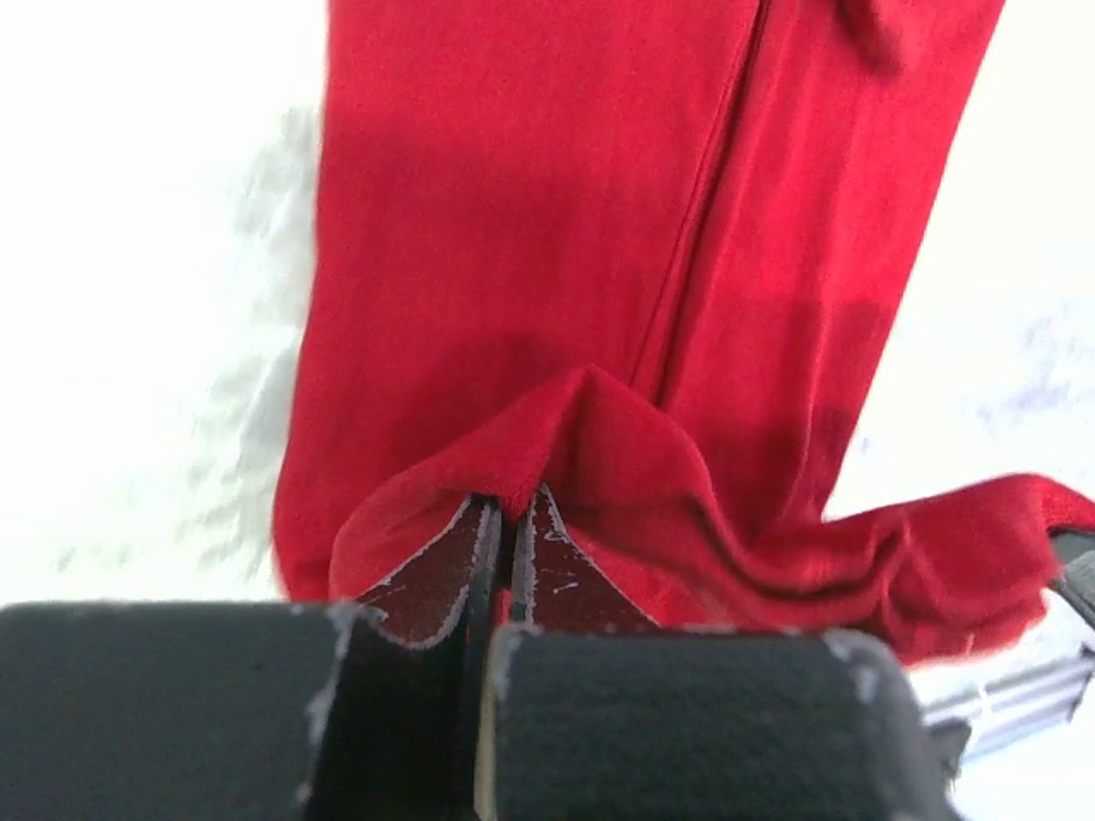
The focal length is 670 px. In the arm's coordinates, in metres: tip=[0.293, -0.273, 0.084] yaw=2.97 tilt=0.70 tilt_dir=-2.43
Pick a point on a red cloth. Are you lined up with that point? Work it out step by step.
Red cloth: pixel (621, 230)
Going straight down, the gripper lands at: (423, 402)
Offset right in the image ≈ 0.068 m
Offset up in the image ≈ 0.049 m
Image right, in the arm's axes = (cos(yaw), sin(yaw)) = (cos(2.97), sin(2.97)) = (-0.985, 0.171)
Image up, in the arm's axes = (-sin(yaw), cos(yaw)) = (-0.171, -0.985)
Move = offset right · image right + offset up · image up = 0.068 · (-0.985, 0.171) + 0.049 · (-0.171, -0.985) = (-0.075, -0.037) m
New position = tip + move = (0.293, -0.273) + (-0.075, -0.037) = (0.218, -0.310) m
Distance to move = √((-0.075)² + (-0.037)²) = 0.084 m
Lined up (within 0.02 m)? 0.084 ≥ 0.02, so no
